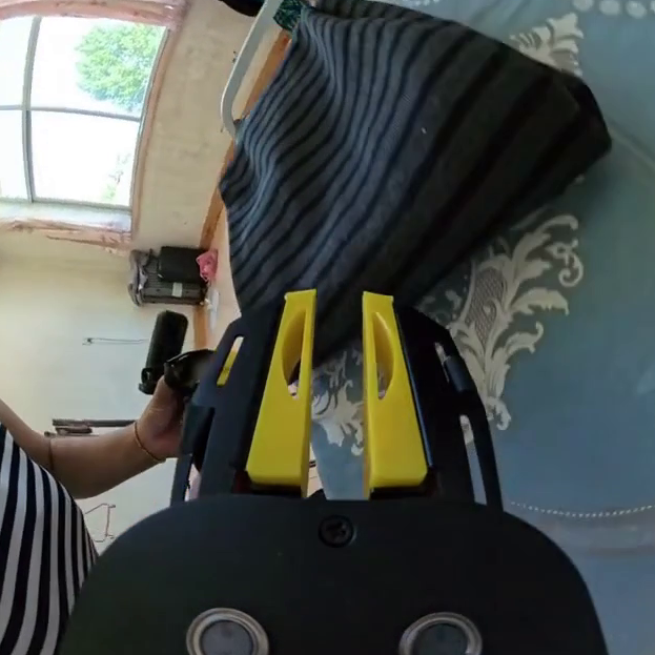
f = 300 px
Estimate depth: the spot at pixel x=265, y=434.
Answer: roughly 0.070 m
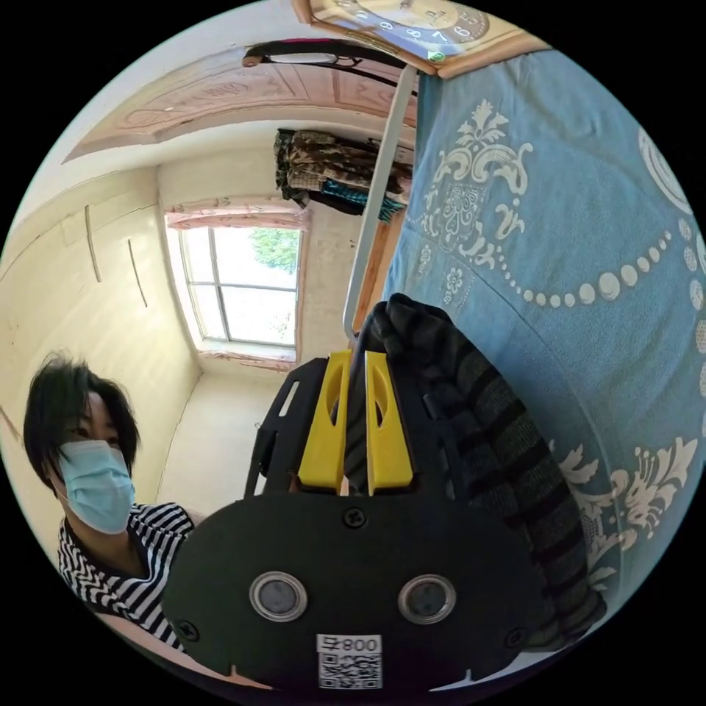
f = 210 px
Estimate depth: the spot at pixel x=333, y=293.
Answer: roughly 2.555 m
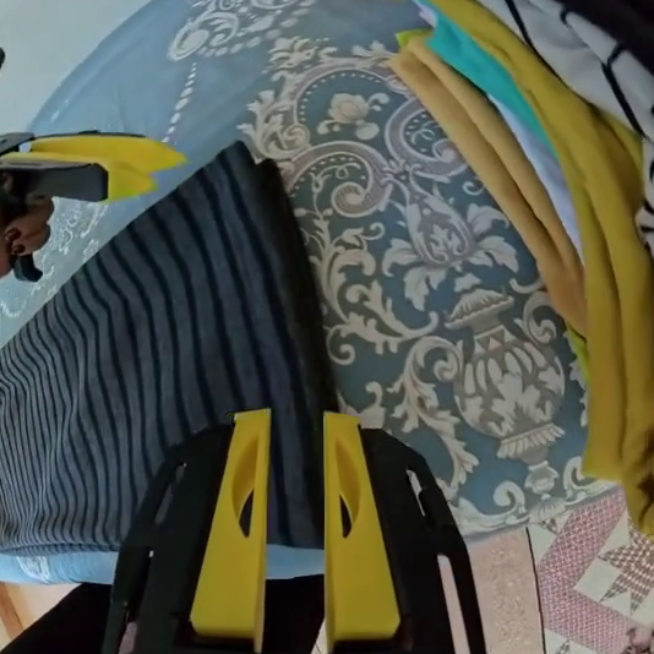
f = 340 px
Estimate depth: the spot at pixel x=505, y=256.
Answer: roughly 0.198 m
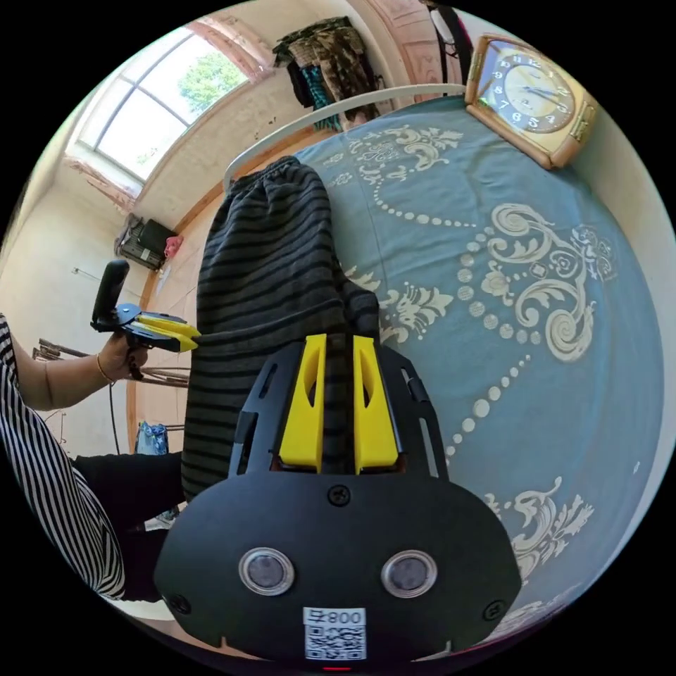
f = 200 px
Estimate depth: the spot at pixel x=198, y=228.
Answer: roughly 1.825 m
